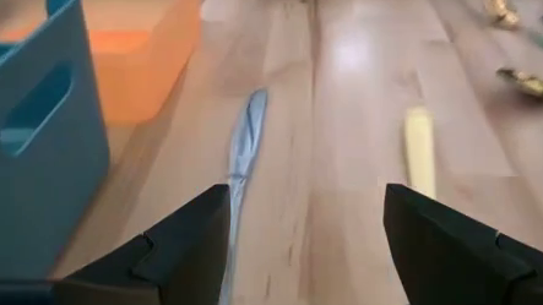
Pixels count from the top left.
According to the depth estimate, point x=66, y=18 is 20.0 centimetres from the camera.
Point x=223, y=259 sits 9.8 centimetres from the camera.
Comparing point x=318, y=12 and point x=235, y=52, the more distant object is point x=318, y=12.
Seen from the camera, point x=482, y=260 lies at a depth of 6.5 centimetres.
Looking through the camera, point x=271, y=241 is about 23.0 centimetres away.
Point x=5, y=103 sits 16.5 centimetres from the camera.
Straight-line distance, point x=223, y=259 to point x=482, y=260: 5.7 centimetres.
